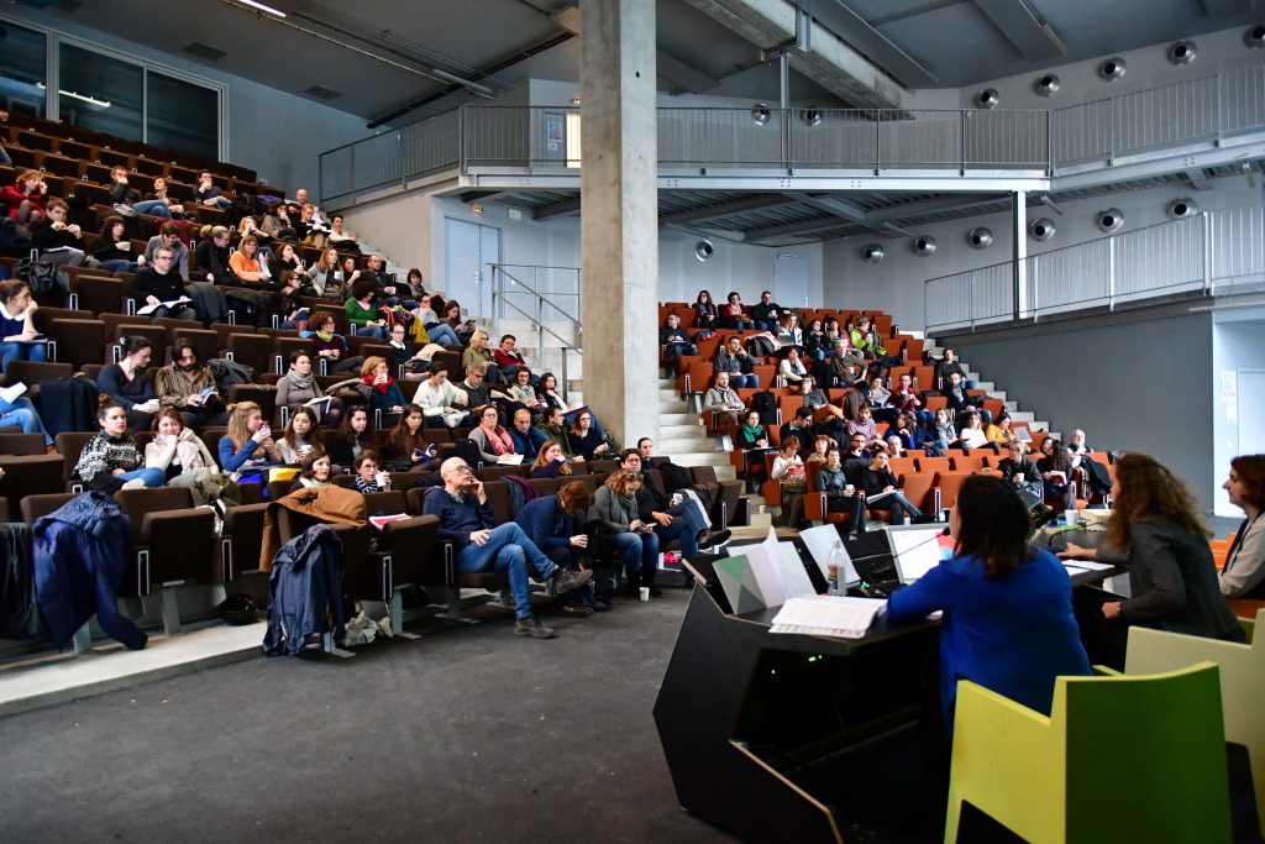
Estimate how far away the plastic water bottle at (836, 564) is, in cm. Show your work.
Edges: (836, 540), (838, 595)
Real span ≈ 18.0 cm
Apparent span = √((838 - 836)² + (595 - 540)²) = 55 px
Focal length ≈ 910 px
Depth = focal length × real span / apparent span = 910 × 18.0 / 55 = 297.8 cm
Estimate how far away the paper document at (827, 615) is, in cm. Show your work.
Edges: (768, 631), (886, 601)
Real span ≈ 30.6 cm
Apparent span = √((886 - 768)² + (631 - 601)²) = 122 px
Depth = focal length × real span / apparent span = 910 × 30.6 / 122 = 228.2 cm
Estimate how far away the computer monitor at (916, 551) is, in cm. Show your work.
Edges: (891, 553), (952, 553)
Real span ≈ 21.3 cm
Apparent span = 952 - 891 = 61 px
Depth = focal length × real span / apparent span = 910 × 21.3 / 61 = 317.8 cm
